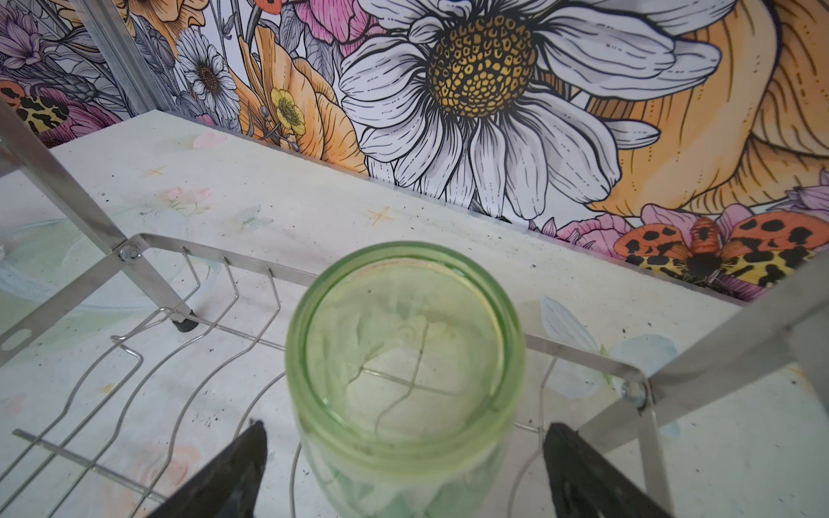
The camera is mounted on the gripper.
Operator: My fingers vs the dish rack at pixel (640, 414): how far apart, left to right? Reply in plain English.
Robot: About 10.2 cm right, I think.
Operator: The dish rack at pixel (640, 414): how far in front of the fingers, along the direction the hand points? Reply in plain English.
Robot: Approx. 2.4 cm.
